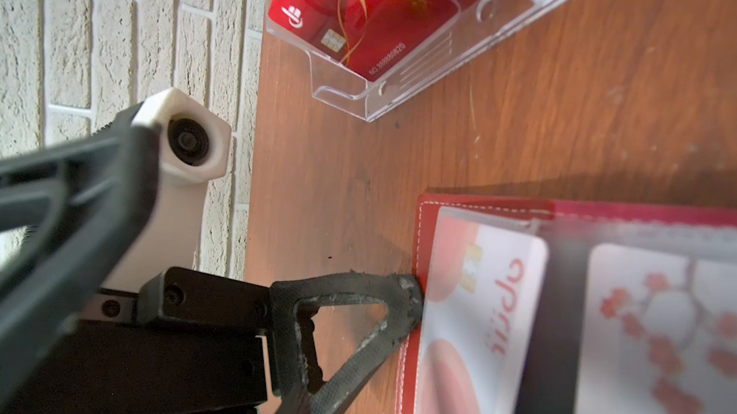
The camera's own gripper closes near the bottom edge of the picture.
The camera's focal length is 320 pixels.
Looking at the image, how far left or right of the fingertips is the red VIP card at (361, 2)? left 0.6 centimetres
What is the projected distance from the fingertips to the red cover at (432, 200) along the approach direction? about 4.9 centimetres
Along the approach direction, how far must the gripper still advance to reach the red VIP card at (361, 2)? about 7.5 centimetres
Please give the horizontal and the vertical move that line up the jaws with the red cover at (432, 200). right 2.0 centimetres, up 3.8 centimetres
